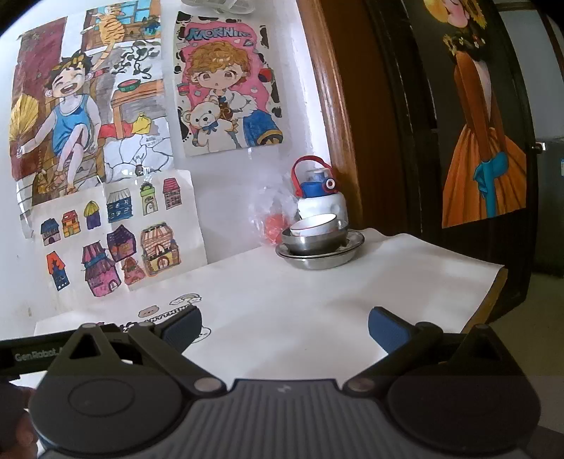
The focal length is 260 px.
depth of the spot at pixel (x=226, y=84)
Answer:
20 inches
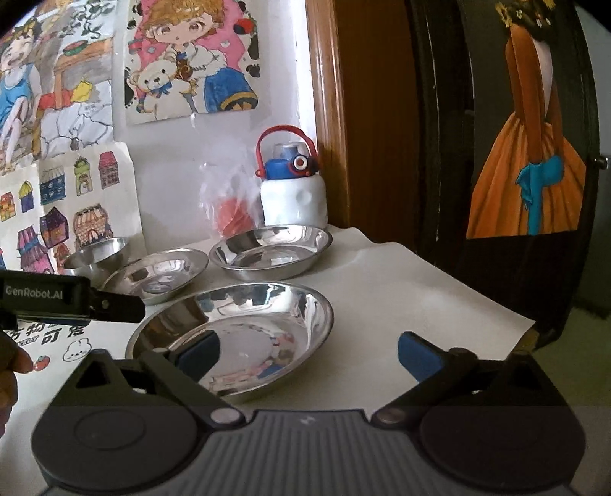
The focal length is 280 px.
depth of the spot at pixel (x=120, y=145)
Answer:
15 inches
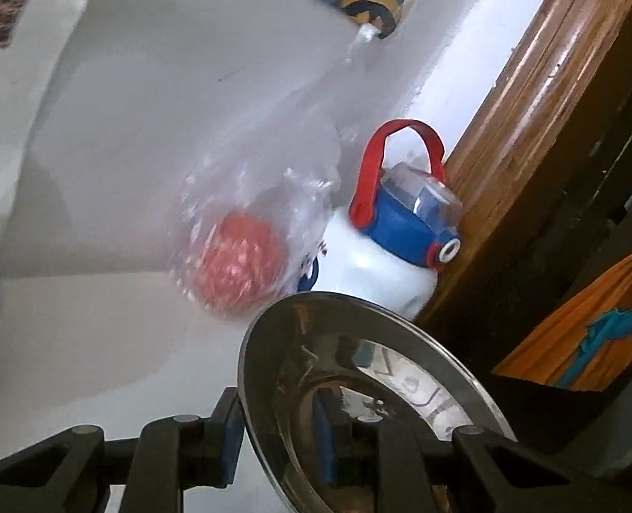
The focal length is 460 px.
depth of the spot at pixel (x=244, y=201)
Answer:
13 inches
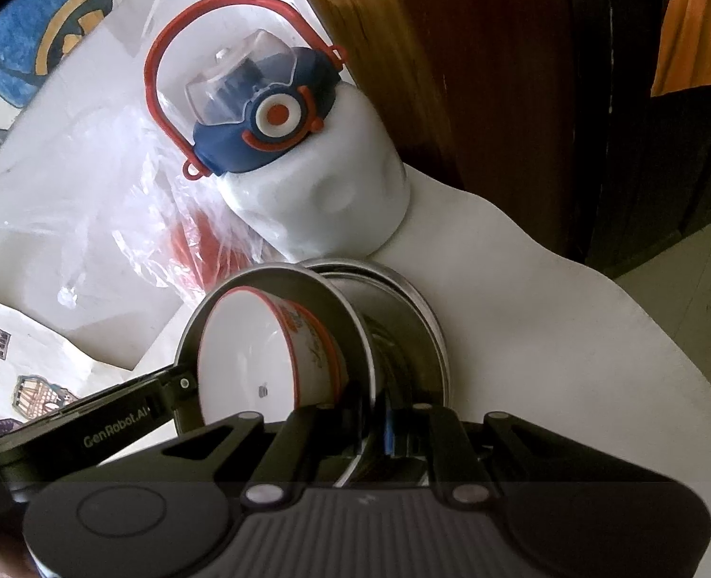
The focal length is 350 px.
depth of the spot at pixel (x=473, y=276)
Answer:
8 inches
